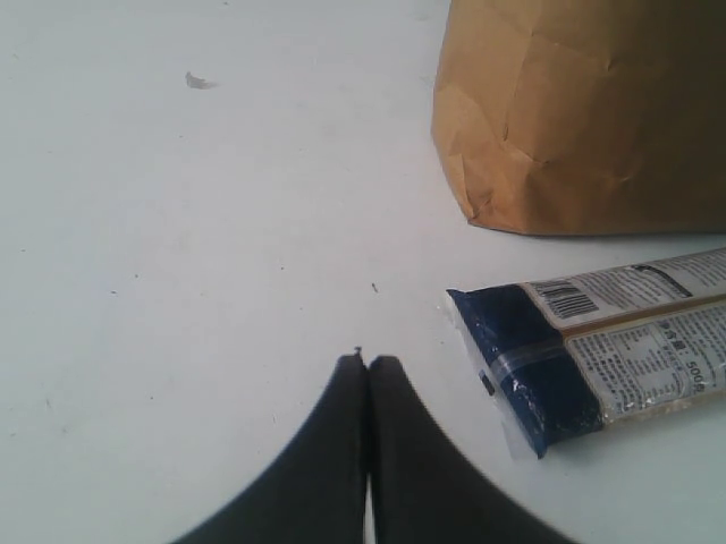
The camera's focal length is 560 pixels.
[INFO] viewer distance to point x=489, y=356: 11 in
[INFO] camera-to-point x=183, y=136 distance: 17 in
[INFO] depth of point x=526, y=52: 12 in
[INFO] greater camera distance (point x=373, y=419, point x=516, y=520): point x=373, y=419
